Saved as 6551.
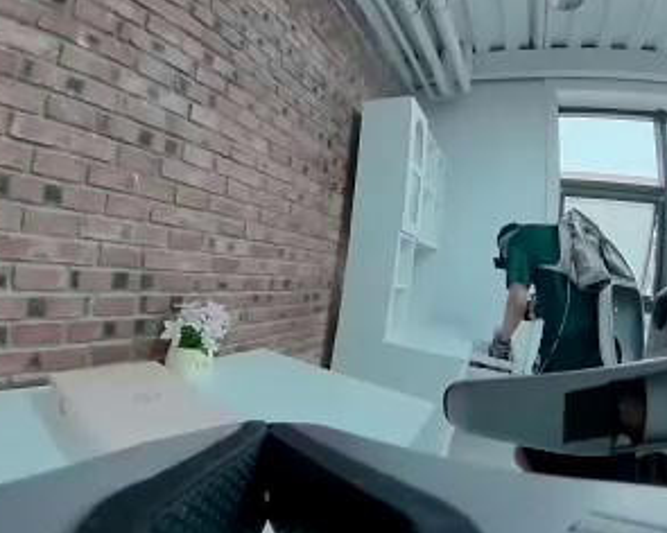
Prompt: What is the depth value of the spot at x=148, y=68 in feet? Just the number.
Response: 2.2

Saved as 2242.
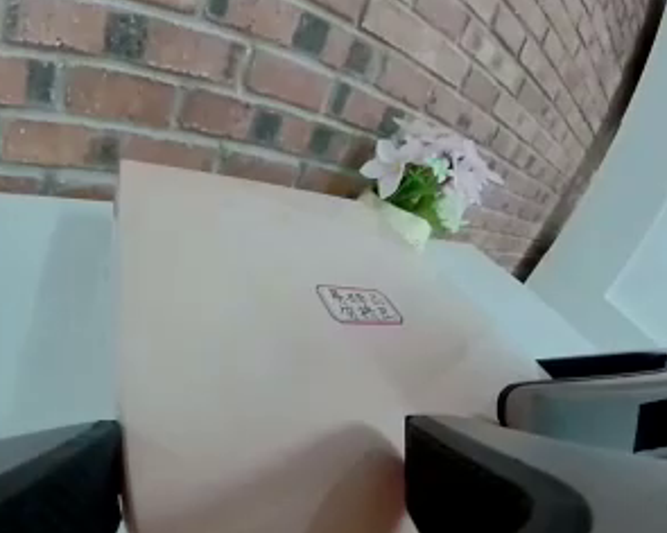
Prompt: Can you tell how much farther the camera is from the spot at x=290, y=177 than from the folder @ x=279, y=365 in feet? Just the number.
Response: 1.1

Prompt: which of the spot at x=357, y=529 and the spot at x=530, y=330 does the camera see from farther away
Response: spot at x=530, y=330

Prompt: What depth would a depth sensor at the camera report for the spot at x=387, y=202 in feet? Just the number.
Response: 1.4

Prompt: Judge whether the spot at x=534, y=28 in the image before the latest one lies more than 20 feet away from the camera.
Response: nope

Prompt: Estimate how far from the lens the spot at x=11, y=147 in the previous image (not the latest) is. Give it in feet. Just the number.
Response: 1.4

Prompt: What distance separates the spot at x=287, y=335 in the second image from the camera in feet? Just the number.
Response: 0.4

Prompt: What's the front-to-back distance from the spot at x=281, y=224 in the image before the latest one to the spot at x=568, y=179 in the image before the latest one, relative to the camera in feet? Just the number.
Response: 4.1

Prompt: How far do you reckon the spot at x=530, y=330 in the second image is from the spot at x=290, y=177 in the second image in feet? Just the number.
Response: 1.4

